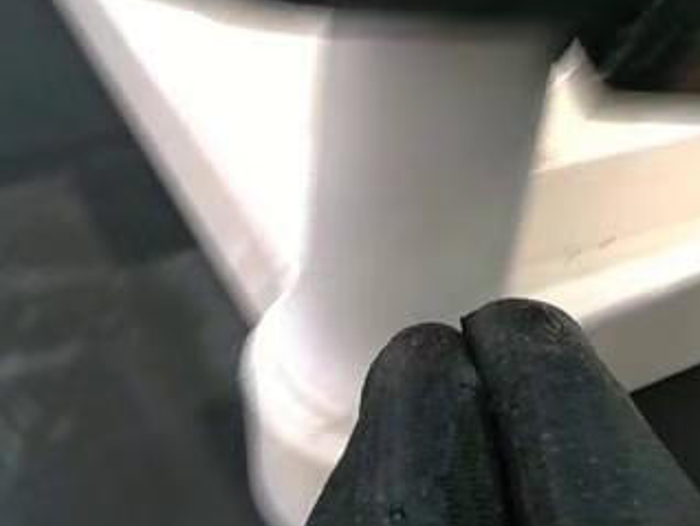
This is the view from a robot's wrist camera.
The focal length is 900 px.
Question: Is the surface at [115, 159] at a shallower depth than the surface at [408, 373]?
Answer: no

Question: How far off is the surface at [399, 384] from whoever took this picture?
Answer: 3.1 inches from the camera.

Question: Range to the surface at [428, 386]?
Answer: Approximately 3.0 inches.

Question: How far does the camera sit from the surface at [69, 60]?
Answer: 11.9 inches from the camera.

